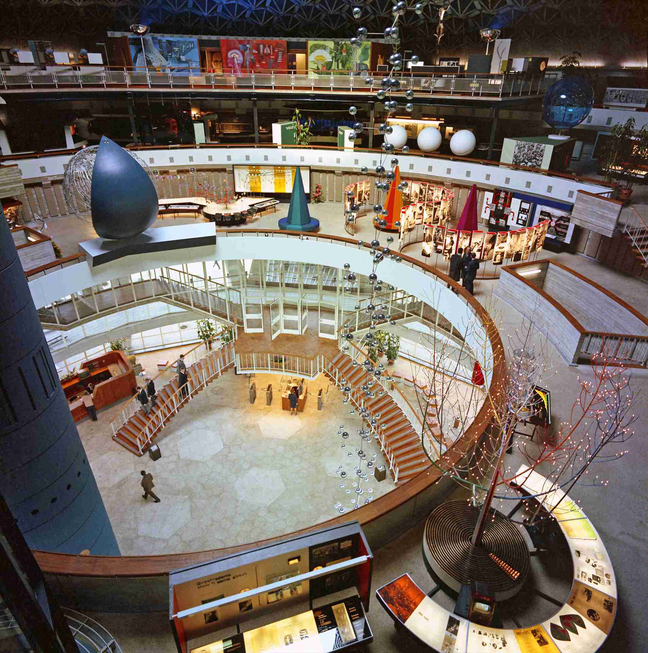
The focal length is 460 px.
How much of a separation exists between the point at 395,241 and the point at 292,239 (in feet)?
14.1

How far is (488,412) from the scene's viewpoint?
26.3 ft

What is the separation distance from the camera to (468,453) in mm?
7219

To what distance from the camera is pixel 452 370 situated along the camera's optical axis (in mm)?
16078

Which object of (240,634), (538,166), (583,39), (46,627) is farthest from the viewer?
(583,39)

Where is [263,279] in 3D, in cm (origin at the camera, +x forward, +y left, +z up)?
(2005, 263, 206)

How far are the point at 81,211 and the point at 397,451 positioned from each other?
1257 centimetres

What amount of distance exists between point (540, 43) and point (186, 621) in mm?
31711

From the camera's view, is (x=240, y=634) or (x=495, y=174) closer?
(x=240, y=634)

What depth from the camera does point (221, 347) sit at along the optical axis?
59.9ft

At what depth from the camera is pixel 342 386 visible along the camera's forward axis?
1552 cm

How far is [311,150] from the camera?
75.1 feet

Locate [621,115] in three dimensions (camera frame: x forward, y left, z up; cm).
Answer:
(2025, -1306, 925)

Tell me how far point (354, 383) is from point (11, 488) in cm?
1152

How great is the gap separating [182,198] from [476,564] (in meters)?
21.2

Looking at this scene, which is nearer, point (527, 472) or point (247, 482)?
point (527, 472)

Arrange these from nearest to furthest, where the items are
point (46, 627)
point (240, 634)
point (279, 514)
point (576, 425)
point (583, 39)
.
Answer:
point (46, 627) < point (240, 634) < point (576, 425) < point (279, 514) < point (583, 39)

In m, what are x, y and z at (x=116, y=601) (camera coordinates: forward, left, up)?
(5.54, 2.49, -3.30)

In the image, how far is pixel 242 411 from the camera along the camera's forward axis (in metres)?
17.0

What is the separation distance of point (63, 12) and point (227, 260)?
63.0 ft

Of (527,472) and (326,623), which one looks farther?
(527,472)

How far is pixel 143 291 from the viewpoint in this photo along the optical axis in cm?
1919

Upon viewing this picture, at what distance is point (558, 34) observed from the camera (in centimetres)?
2516
